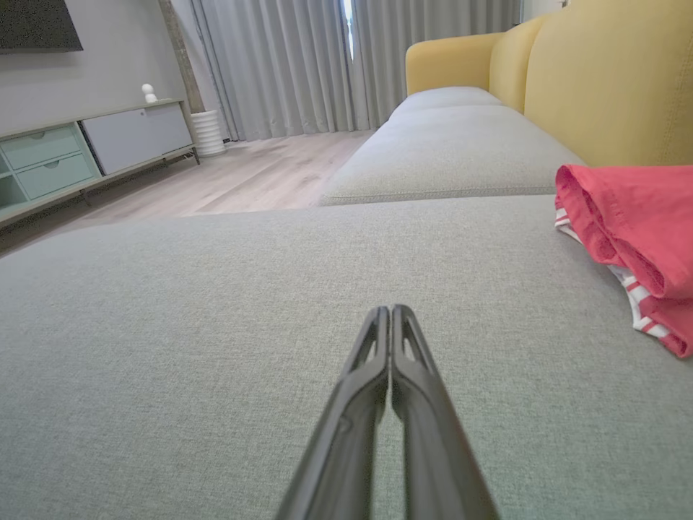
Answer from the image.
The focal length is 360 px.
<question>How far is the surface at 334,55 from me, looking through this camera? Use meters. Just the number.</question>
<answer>3.466</answer>
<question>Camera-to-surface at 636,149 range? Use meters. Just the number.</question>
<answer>0.546</answer>
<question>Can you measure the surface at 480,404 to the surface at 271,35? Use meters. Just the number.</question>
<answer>4.059</answer>
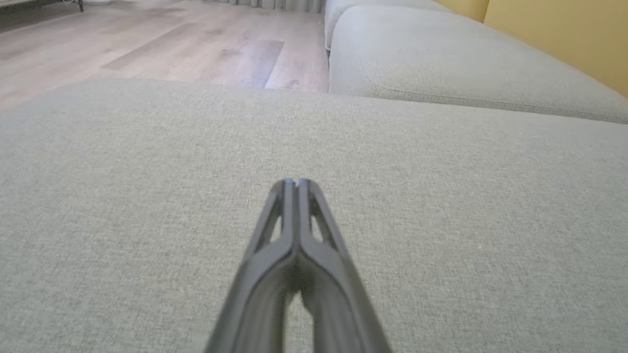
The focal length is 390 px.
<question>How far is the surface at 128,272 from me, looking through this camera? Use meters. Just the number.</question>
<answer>0.210</answer>
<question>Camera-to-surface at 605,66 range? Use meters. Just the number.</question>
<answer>0.901</answer>
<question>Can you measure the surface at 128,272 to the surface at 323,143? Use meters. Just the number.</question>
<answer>0.195</answer>
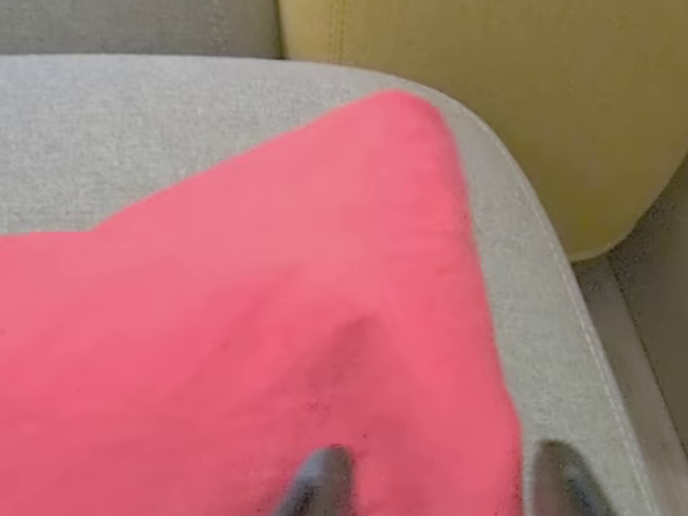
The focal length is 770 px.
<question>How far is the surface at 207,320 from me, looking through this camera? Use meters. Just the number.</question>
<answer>0.188</answer>
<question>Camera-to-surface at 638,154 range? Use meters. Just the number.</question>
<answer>0.555</answer>
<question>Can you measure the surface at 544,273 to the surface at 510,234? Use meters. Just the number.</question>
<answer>0.023</answer>
